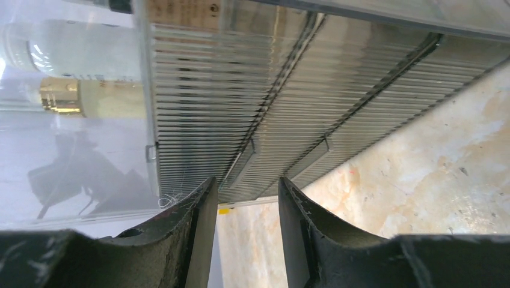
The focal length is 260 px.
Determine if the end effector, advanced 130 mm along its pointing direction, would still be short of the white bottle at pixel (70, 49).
No
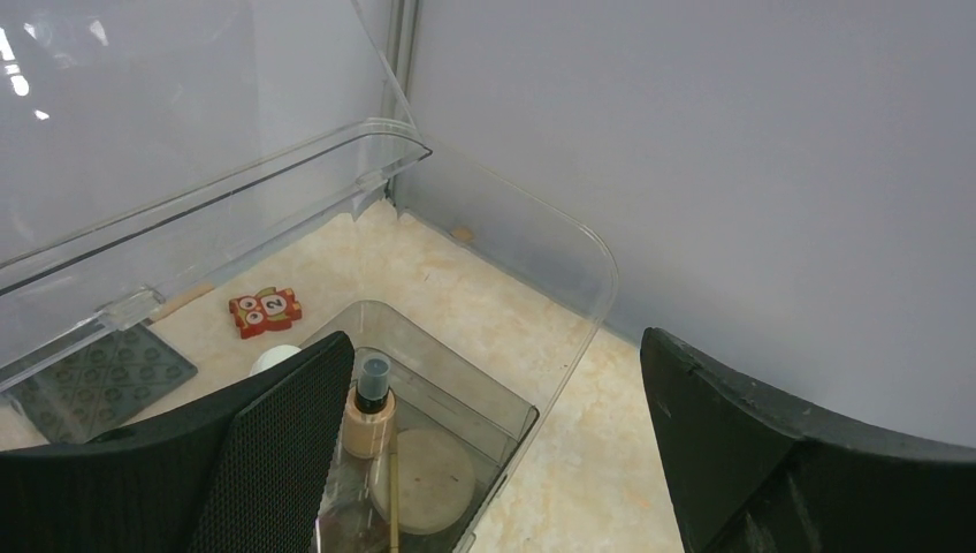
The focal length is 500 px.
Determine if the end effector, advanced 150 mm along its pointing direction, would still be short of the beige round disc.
No
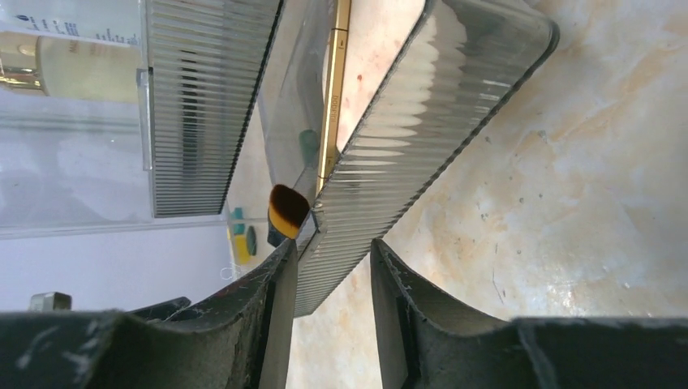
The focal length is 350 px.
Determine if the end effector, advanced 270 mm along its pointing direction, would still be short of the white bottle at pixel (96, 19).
No
